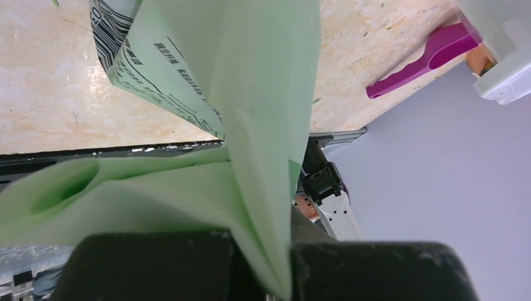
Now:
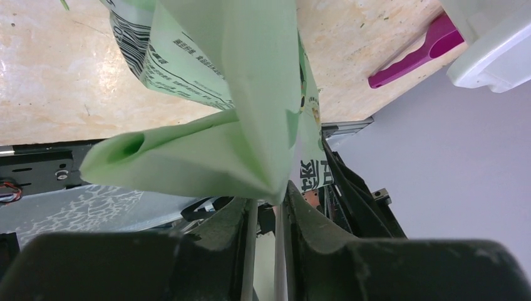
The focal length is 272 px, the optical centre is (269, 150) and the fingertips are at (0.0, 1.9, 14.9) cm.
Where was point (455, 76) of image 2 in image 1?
[485, 87]
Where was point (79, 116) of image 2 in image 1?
[66, 124]
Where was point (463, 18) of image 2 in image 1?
[494, 26]
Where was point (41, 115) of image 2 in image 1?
[23, 123]
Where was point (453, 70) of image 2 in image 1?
[484, 81]
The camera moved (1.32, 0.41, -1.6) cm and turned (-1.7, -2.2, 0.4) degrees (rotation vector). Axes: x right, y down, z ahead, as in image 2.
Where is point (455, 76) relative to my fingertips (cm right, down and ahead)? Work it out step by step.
Match in image 1: (485, 87)
Lens distortion: small
With the camera's turn undone = (485, 87) rotated by (1.7, 2.2, -0.4) degrees = (504, 75)
Shift in x = 504 - 455 = 49 px
Pixels from centre = 504 - 269 = 235 px
Depth = (focal length × move right - pixels from centre × move ahead) / shift = (272 × 1.32 - 235 × (-1.6)) / 49 = (359.04 - (-376)) / 49 = 735.04 / 49 = 15.0 cm
Right of the camera ≈ 10.4 cm
Down from the camera ≈ -4.2 cm
From the fingertips = (right, down, depth) - fingertips = (10.4, -4.2, 15.0) - (0.0, 1.9, 14.9) = (10.4, -6.1, 0.1) cm
Between the fingers? no
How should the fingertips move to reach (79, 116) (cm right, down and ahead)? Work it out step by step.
Match in image 1: (66, 124)
Lens distortion: small
With the camera's turn undone = (66, 124) rotated by (1.7, 2.2, -0.4) degrees = (81, 118)
Shift in x = 81 - 79 = 2 px, too small to triangulate
Estimated depth ≈ 26.7 cm
Right of the camera ≈ -19.0 cm
Down from the camera ≈ -3.4 cm
From the fingertips = (right, down, depth) - fingertips = (-19.0, -3.4, 26.7) - (0.0, 1.9, 14.9) = (-19.0, -5.3, 11.8) cm
Between the fingers? no
